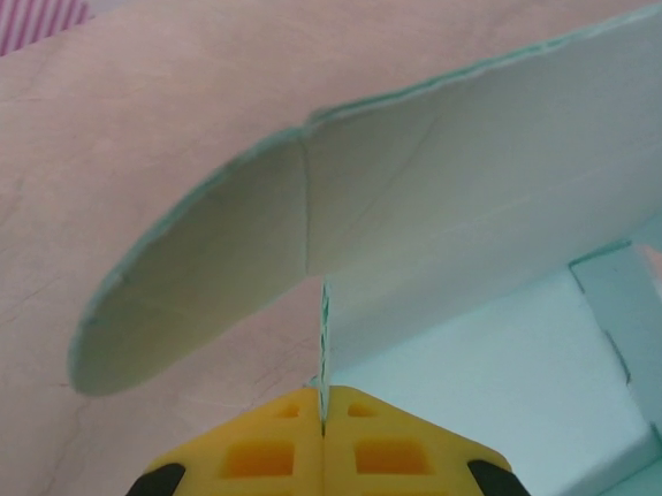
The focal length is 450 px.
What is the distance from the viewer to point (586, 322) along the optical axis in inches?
9.30

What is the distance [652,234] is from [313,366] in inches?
6.60

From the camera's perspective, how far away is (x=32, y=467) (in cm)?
20.7

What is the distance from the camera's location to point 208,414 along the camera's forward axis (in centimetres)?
21.9

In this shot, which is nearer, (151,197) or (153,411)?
(153,411)

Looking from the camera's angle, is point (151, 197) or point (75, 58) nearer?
point (151, 197)

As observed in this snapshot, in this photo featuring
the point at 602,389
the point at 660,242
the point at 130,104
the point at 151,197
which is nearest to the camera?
the point at 660,242

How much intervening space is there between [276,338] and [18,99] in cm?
25.2

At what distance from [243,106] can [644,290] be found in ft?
0.835

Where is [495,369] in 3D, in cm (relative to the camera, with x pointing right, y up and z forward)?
(8.1, -6.0, 22.5)

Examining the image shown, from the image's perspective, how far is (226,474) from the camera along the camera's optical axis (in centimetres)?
6.4

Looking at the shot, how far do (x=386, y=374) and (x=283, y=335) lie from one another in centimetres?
5.6

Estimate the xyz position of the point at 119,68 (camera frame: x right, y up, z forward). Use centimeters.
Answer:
(-15.4, 13.0, 32.1)

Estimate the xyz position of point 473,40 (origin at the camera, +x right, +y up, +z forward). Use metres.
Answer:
(0.107, 0.155, 0.338)

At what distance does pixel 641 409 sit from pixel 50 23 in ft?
1.501

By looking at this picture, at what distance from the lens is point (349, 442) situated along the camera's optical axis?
0.226 feet

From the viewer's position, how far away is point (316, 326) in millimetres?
240

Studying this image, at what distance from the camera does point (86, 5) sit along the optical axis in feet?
1.125

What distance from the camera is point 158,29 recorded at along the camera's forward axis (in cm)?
33.9

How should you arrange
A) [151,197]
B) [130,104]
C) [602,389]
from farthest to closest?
[130,104], [151,197], [602,389]

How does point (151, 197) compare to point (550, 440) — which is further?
point (151, 197)

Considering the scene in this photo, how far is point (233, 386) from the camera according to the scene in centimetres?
22.5

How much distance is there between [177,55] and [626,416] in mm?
356
